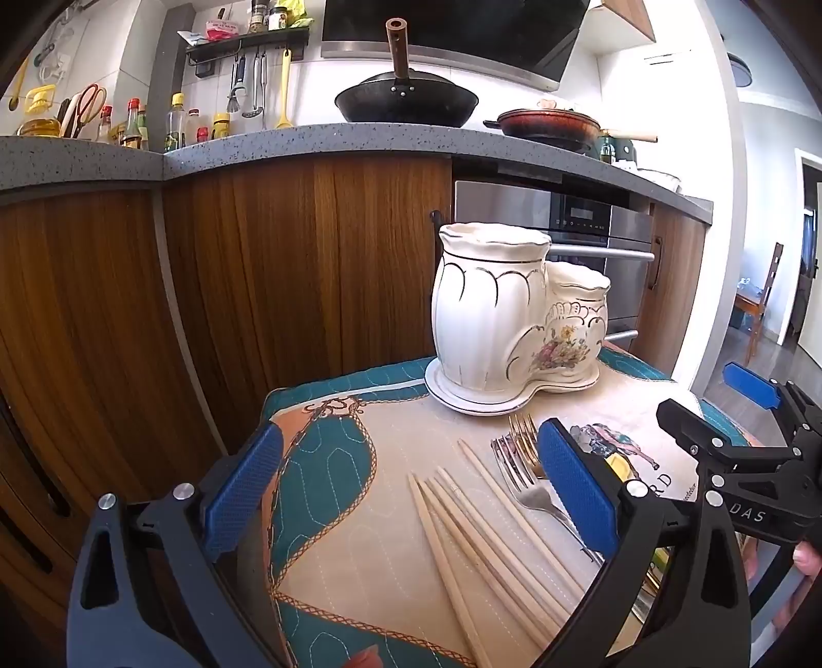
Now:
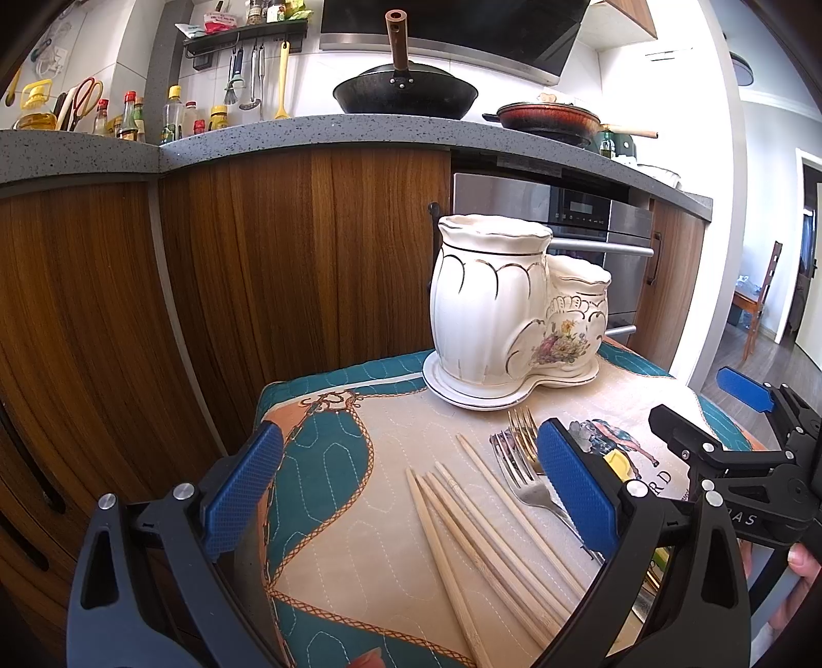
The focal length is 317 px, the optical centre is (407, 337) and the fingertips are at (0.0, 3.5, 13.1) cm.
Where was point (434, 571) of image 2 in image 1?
[435, 573]
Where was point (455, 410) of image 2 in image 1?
[457, 416]
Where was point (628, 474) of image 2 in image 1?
[628, 475]
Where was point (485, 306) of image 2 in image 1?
[485, 313]
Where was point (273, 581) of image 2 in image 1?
[276, 584]
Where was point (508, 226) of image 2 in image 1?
[508, 234]
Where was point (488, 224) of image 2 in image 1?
[488, 233]
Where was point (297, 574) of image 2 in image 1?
[300, 576]
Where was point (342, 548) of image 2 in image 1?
[345, 551]
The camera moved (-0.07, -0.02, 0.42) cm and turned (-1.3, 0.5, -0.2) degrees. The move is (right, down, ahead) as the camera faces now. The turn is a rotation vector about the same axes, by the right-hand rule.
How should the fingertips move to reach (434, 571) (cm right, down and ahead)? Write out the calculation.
Same point in image 1: (435, 573)
Lens distortion: too large to triangulate
Depth by eye ≈ 13.7 cm
Right of the camera ≈ 1.5 cm
Down from the camera ≈ 12.7 cm
Offset = (right, down, depth) - fingertips = (1.5, 12.7, 13.7) - (0.0, 3.5, 13.1) = (1.5, 9.2, 0.6) cm
Would closing now pinch that exact spot? no
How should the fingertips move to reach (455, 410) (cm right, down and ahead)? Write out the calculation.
Same point in image 1: (457, 416)
Lens distortion: small
Corrected for the turn = (457, 416) rotated by (1.3, -0.5, 0.2) degrees = (454, 408)
Disparity in y = 408 - 410 = -2 px, too small to triangulate
Depth by eye ≈ 26.1 cm
Right of the camera ≈ 4.1 cm
Down from the camera ≈ 6.2 cm
Offset = (right, down, depth) - fingertips = (4.1, 6.2, 26.1) - (0.0, 3.5, 13.1) = (4.1, 2.7, 13.0) cm
Would closing now pinch that exact spot? no
